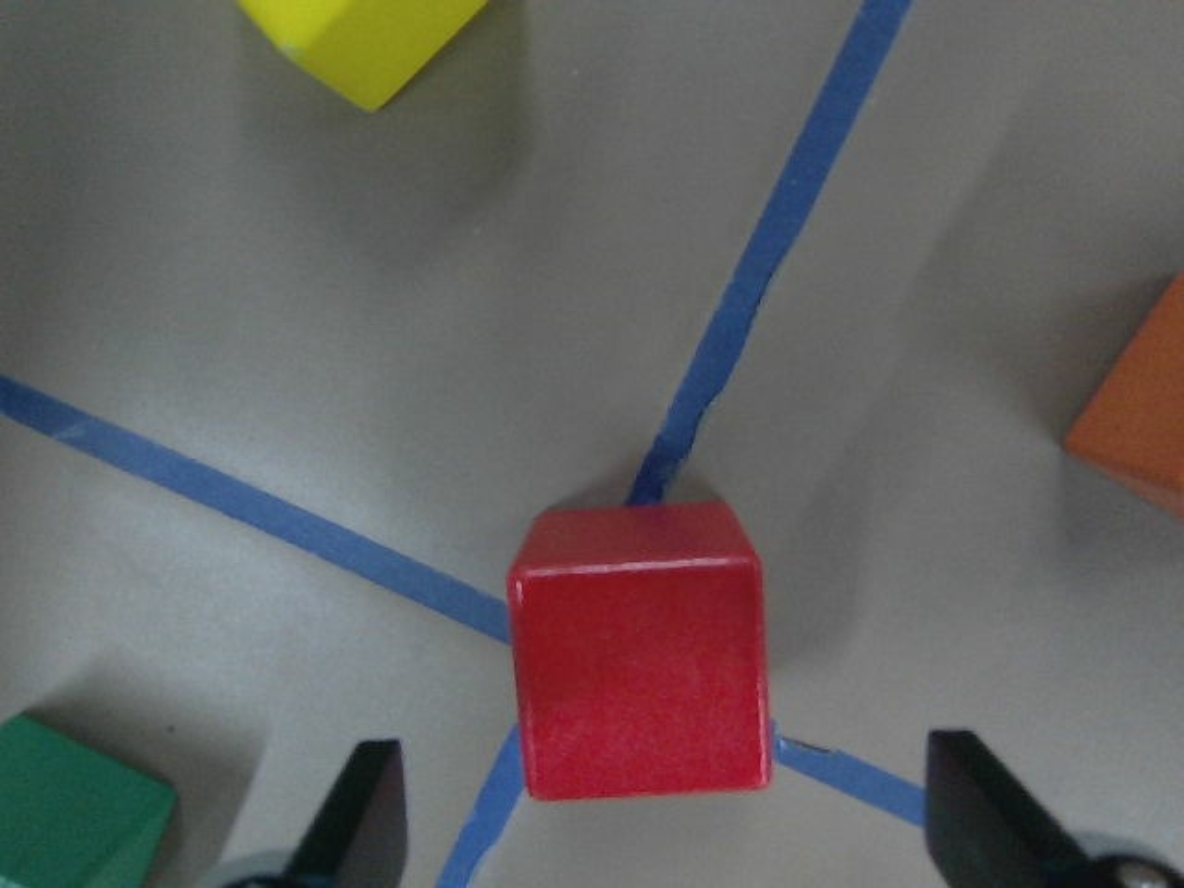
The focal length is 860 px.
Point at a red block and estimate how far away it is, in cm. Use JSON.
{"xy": [635, 602], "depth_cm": 16.4}
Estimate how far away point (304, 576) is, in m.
0.220
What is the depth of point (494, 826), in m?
0.227
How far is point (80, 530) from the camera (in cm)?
22.2
